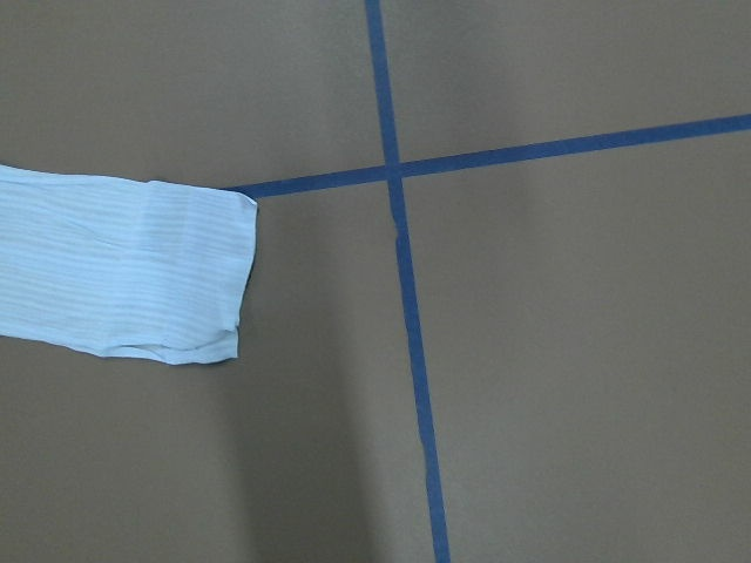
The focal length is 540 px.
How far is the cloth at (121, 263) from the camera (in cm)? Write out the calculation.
Real span ~ 12.2 cm
Endpoints: (112, 356), (130, 181)
Span in pixels = sqrt((130 - 112)**2 + (356 - 181)**2) = 176 px
Depth = focal length * real span / span in pixels = 540 * 12.2 / 176 = 37.4 cm
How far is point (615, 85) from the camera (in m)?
0.35
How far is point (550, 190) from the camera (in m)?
0.36
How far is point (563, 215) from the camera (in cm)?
35.6
